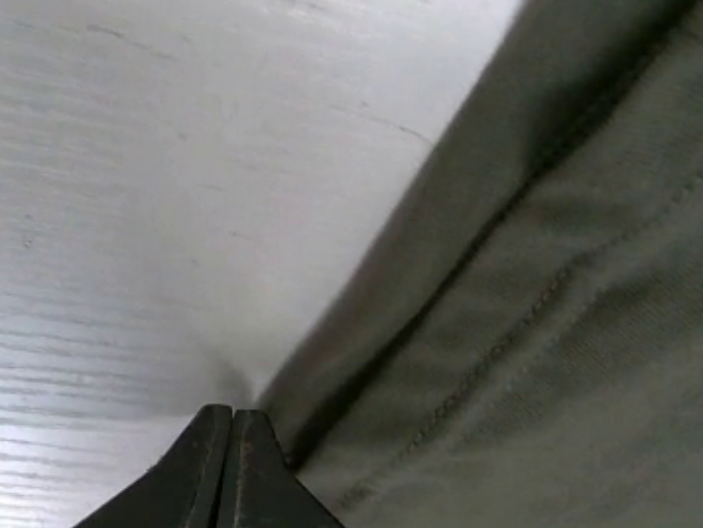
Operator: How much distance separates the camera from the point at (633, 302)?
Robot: 13.3 centimetres
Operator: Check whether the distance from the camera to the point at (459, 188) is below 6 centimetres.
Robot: No
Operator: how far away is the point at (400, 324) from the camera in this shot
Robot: 13.5 centimetres
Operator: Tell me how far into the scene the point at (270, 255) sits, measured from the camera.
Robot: 12.2 centimetres
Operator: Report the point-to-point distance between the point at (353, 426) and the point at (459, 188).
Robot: 5.4 centimetres
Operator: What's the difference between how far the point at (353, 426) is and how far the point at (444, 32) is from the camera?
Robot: 4.7 centimetres
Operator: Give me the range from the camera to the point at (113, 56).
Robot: 9.3 centimetres
